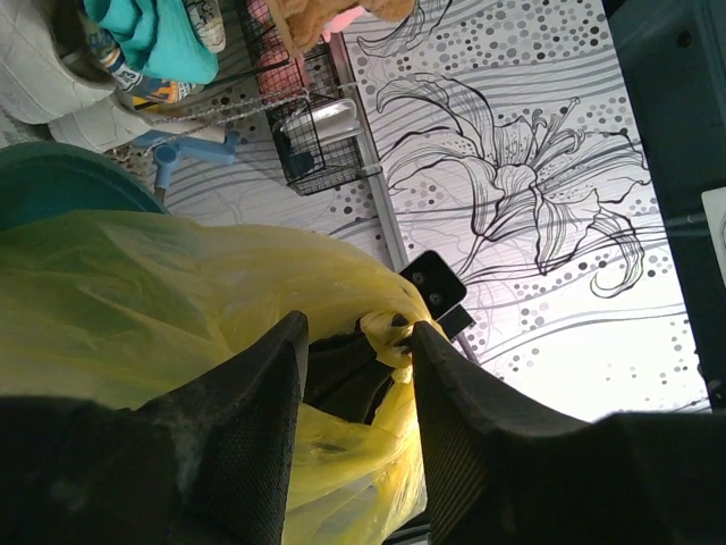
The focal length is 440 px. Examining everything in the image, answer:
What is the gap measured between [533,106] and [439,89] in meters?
0.180

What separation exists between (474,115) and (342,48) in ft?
0.908

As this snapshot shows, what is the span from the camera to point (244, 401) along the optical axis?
3.09 inches

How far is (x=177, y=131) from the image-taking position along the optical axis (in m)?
0.757

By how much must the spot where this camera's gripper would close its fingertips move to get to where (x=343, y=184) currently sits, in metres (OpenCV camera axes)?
(-0.034, -0.192, 0.667)

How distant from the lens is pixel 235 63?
0.737m

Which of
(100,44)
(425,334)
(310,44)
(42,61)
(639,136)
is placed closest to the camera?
(425,334)

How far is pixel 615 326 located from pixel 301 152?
25.93 inches

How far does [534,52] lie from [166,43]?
0.675 m

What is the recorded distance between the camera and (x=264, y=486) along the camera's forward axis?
8.6 cm

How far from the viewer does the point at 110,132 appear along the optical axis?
589 mm

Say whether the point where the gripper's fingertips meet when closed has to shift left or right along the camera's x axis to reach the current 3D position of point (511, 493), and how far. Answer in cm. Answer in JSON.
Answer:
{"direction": "right", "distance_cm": 2.1}

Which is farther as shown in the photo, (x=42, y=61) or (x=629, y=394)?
(x=629, y=394)

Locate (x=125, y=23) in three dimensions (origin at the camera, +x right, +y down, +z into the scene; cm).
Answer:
(-22.0, -23.8, 40.4)

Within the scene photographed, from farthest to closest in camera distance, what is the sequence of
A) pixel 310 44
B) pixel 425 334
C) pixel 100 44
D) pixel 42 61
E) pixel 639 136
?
1. pixel 639 136
2. pixel 310 44
3. pixel 42 61
4. pixel 100 44
5. pixel 425 334

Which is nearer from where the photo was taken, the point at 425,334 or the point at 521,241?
the point at 425,334

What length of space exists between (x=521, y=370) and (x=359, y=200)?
0.450 meters

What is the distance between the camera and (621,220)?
2.701ft

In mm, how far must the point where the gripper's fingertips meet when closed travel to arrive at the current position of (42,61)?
541

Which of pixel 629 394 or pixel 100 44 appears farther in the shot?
pixel 629 394

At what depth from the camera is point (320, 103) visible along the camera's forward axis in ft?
2.321

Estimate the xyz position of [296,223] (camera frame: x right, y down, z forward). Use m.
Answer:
(-0.127, -0.110, 0.855)

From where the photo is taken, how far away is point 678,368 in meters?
0.828

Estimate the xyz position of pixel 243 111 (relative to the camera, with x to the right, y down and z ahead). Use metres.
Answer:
(-0.209, -0.294, 0.770)

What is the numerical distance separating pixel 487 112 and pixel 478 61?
9.8cm

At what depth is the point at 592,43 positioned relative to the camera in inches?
32.38

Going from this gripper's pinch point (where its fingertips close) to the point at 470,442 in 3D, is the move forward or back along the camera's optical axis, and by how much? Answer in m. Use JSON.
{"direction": "back", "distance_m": 0.084}
